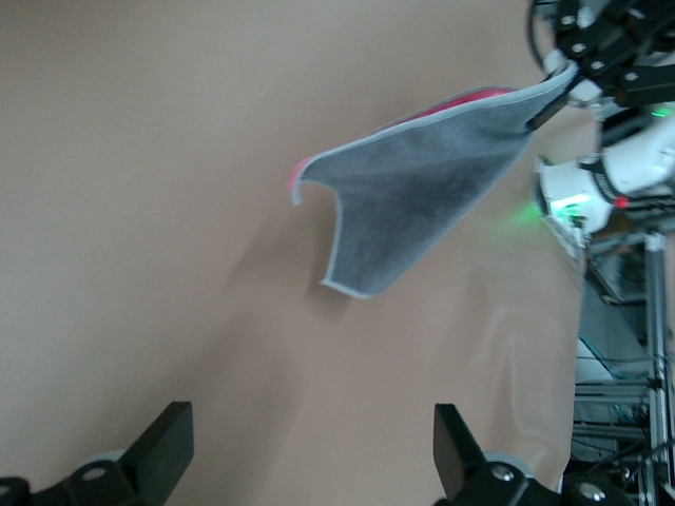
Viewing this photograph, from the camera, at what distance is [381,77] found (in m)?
0.718

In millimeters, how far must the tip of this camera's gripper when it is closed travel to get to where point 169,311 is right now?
293

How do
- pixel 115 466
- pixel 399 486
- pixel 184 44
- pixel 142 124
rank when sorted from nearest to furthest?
1. pixel 115 466
2. pixel 142 124
3. pixel 184 44
4. pixel 399 486

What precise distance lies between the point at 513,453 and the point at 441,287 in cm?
31.3

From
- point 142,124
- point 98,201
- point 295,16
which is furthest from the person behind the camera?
point 295,16

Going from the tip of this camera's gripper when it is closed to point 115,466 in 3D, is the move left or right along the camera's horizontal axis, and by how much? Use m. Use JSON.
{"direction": "left", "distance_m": 0.048}

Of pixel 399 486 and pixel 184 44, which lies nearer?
pixel 184 44

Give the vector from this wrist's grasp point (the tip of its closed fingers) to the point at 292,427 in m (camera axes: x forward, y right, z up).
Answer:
(0.296, -0.044, -0.130)

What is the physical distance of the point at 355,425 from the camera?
51.2cm

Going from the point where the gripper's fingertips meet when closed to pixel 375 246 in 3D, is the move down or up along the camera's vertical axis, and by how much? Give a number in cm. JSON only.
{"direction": "up", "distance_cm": 7.6}

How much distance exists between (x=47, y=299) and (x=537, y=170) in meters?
1.028

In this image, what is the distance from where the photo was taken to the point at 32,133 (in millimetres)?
372

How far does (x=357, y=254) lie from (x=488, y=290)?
0.390 meters

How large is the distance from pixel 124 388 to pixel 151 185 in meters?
0.204

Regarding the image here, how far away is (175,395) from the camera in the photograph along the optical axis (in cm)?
39.3

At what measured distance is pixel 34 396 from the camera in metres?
0.329

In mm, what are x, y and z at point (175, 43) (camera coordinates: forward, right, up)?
(485, -198, 256)

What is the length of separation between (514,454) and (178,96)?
746 mm

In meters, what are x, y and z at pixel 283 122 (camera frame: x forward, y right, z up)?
(0.556, -0.079, 0.184)

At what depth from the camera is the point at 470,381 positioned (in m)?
0.670

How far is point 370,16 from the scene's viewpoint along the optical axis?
743 mm

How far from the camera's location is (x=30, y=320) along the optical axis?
33.9 cm

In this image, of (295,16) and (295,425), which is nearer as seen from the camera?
(295,425)

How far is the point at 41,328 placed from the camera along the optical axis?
1.121 ft

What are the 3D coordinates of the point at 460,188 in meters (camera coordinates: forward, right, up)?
(0.453, 0.133, 0.077)

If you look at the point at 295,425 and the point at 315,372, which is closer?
the point at 295,425

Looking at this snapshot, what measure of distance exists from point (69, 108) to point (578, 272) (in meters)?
1.091
